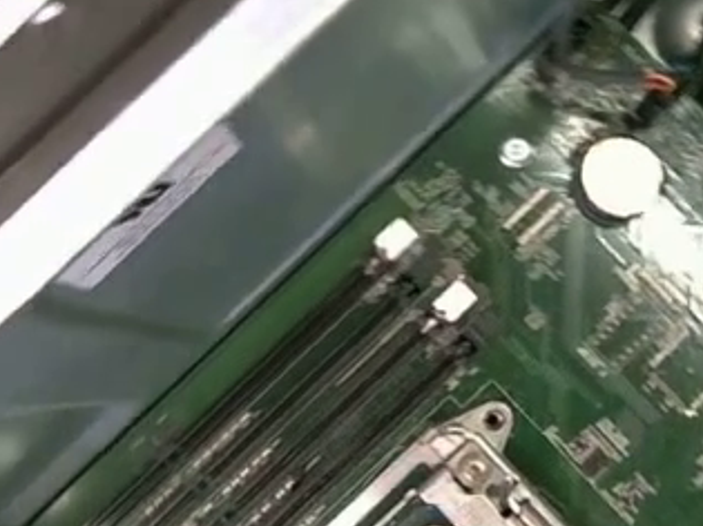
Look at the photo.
please estimate depth for the spot at pixel (188,21) 0.082 metres
How far away does the spot at pixel (458,88) sit from the point where this was shot? 0.214 metres
Based on this photo, what's the distance between the spot at pixel (208,397) and the spot at pixel (188,21)? 0.156 metres
From the camera, how far is the spot at pixel (411,515)? 0.217 metres
is the spot at pixel (208,397) closer than 0.4 metres to the camera
True or false? true
How far is the spot at pixel (458,88) away from the spot at pixel (411,515)? 0.105 metres
